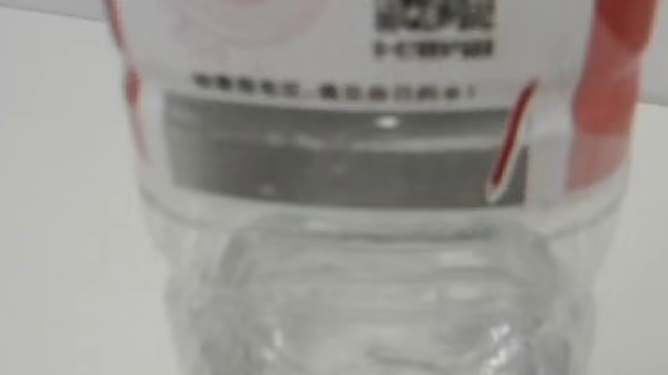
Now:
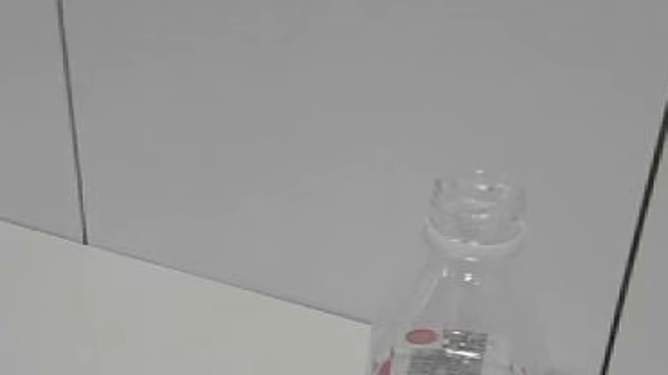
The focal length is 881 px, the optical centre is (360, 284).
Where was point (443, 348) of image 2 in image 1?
out of view
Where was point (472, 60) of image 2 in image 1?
out of view
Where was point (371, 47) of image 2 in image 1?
out of view
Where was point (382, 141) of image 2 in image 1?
out of view
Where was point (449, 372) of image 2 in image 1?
out of view
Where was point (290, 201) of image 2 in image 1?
out of view
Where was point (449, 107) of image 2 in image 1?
out of view
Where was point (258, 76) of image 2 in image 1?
out of view
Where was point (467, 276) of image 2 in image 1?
out of view
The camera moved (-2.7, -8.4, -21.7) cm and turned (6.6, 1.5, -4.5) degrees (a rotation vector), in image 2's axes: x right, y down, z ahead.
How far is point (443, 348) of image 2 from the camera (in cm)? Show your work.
Same point in image 1: out of view, so can't triangulate
Depth: about 26.5 cm
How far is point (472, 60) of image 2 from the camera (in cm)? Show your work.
Same point in image 1: out of view, so can't triangulate
Depth: about 48.7 cm
